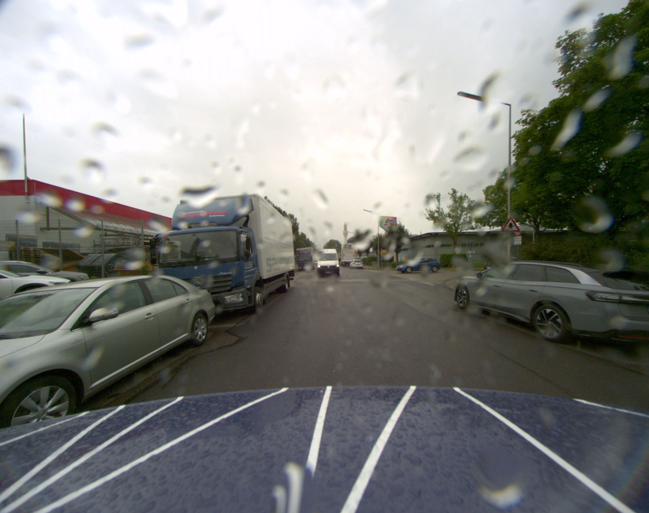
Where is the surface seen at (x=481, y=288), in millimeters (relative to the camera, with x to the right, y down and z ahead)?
(4296, 869, 6664)

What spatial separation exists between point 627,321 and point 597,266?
8.91m

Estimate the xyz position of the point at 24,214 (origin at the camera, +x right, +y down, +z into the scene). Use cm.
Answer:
(-2684, -371, 2288)

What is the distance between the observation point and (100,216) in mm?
27413

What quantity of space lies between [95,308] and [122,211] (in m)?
38.1

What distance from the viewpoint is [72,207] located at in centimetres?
2630

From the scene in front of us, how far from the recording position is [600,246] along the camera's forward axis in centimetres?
1144

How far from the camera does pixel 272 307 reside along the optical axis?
8958mm

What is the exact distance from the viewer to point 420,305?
28.7 ft

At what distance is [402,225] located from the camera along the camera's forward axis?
1469 inches

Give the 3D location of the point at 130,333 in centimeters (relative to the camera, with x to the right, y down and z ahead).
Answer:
(-255, 102, 329)

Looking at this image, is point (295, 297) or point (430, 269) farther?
point (430, 269)

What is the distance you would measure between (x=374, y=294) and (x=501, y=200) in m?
14.3

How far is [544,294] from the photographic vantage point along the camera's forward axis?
15.7 feet

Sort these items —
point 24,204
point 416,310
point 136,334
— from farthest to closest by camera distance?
point 24,204 > point 416,310 > point 136,334

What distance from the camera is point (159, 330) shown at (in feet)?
12.2

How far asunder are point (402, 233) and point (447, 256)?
7.10m

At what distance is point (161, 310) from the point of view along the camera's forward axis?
4169 millimetres

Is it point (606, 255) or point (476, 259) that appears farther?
point (476, 259)

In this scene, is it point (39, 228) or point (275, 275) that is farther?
point (39, 228)

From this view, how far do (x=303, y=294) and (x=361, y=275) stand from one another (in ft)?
42.8

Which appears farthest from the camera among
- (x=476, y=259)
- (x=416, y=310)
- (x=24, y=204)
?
(x=476, y=259)

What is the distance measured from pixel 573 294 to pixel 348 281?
46.2 feet
